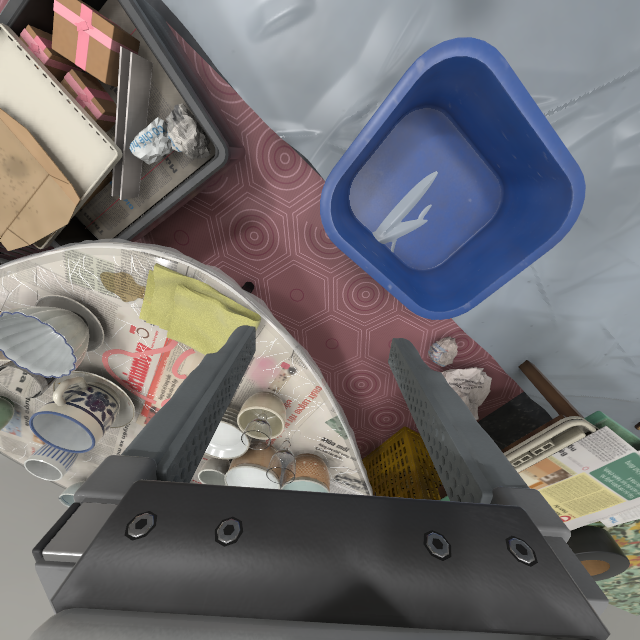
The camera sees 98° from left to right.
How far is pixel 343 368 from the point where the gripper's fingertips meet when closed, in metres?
0.66

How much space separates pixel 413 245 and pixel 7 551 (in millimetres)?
1474

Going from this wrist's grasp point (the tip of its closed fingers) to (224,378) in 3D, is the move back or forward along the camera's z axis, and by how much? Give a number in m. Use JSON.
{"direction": "back", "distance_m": 0.056}

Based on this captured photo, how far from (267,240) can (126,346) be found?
13.93 inches

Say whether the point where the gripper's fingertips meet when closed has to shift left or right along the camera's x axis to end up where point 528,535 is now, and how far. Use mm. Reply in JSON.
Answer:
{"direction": "right", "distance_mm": 37}

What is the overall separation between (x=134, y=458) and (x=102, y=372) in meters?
0.51

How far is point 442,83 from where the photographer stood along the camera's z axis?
0.42 m

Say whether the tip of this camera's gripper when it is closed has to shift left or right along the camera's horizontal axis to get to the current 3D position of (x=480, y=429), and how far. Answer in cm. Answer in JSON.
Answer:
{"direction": "right", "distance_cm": 5.3}

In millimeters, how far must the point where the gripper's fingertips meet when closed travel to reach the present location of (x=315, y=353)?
630

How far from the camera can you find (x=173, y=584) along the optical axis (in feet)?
0.14

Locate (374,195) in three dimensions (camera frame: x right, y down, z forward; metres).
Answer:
(0.113, -0.258, 0.573)

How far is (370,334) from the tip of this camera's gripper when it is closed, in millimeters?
597

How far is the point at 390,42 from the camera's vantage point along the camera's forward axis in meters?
0.46

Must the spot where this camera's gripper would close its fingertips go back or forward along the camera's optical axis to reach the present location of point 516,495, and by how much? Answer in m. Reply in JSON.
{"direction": "back", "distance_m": 0.098}

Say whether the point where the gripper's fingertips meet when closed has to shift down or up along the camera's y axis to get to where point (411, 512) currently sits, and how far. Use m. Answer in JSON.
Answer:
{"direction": "down", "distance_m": 0.023}

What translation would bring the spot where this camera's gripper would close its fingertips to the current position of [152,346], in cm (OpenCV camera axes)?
(-26.3, 2.6, 26.4)

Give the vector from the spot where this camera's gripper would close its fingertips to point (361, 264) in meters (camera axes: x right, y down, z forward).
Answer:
(0.073, -0.115, 0.331)

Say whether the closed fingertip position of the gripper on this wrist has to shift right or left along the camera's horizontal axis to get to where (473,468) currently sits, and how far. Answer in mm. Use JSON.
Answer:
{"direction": "right", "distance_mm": 42}

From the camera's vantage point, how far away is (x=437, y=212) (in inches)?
22.91

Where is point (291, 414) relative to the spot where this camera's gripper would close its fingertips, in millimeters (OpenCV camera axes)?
(-52, 152, 322)
